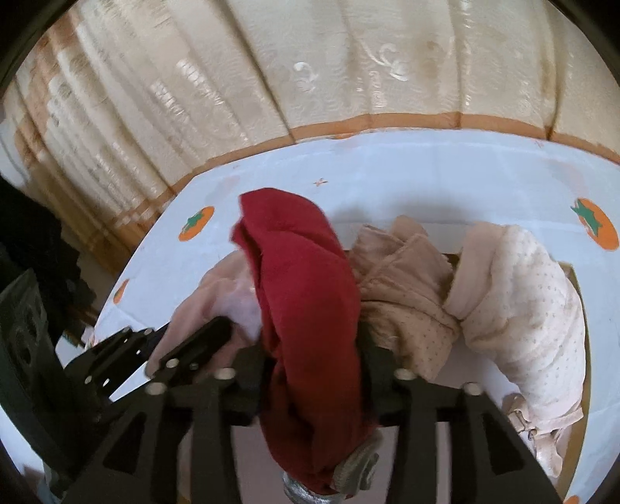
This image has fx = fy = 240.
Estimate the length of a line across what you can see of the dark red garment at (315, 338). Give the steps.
Actual size ≈ 3.8 cm
Edges: (263, 347), (357, 332)
Apparent size = sqrt((357 - 263)^2 + (347 - 332)^2) = 95 px
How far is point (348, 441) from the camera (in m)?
0.082
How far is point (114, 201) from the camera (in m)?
0.733
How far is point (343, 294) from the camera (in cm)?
8.9
